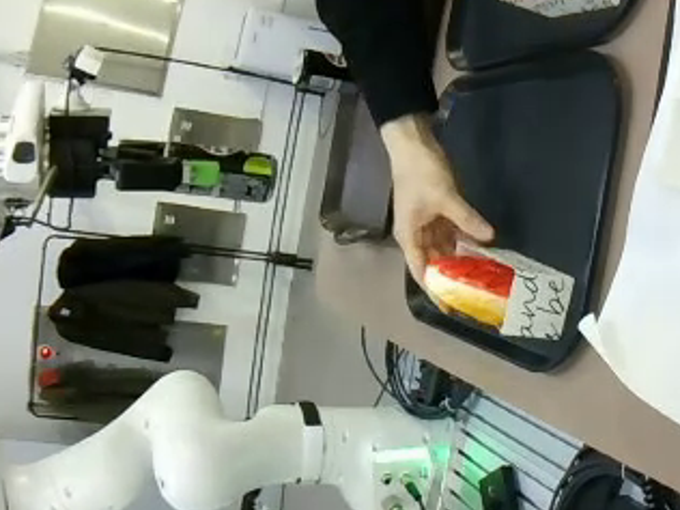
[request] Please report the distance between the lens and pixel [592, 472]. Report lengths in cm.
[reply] roughly 68.5 cm
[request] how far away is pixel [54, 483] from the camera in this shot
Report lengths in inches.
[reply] roughly 35.5 in
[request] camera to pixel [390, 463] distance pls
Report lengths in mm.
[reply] roughly 993 mm
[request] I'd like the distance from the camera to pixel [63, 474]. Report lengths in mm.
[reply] roughly 910 mm
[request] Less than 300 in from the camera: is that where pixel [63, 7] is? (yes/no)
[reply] yes
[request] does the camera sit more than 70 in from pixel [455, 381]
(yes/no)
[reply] no
